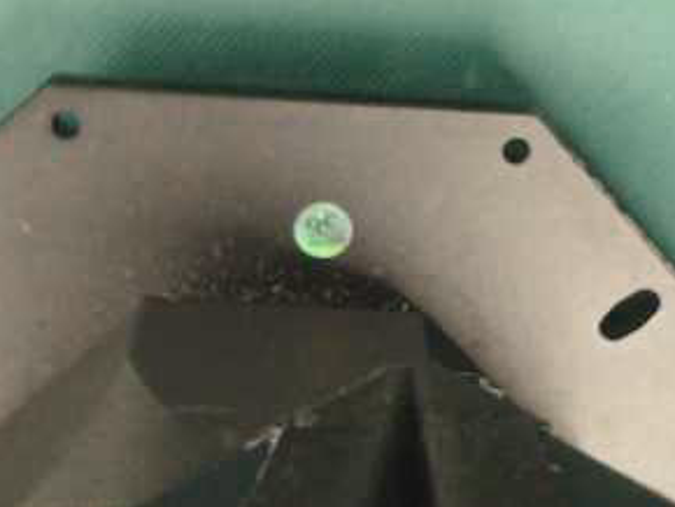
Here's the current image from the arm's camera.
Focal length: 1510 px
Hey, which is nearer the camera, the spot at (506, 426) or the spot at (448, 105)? I'd say the spot at (506, 426).
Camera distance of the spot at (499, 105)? 28.4cm from the camera.
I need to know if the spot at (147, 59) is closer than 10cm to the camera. No
